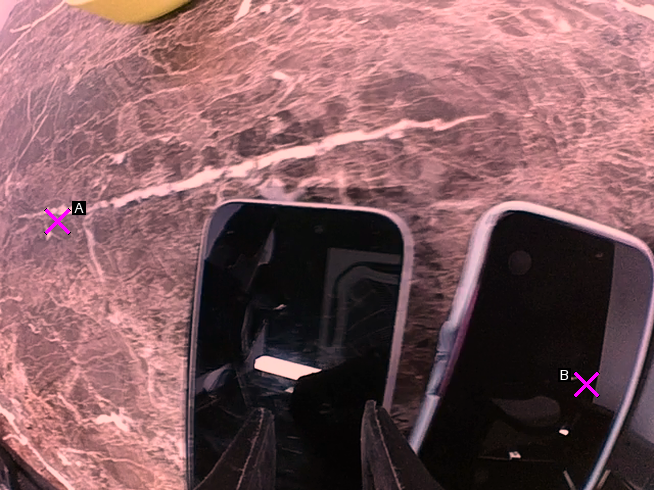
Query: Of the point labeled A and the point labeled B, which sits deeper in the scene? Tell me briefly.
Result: That's the point labeled A.
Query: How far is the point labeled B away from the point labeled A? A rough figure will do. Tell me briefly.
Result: Best guess: 26 cm.
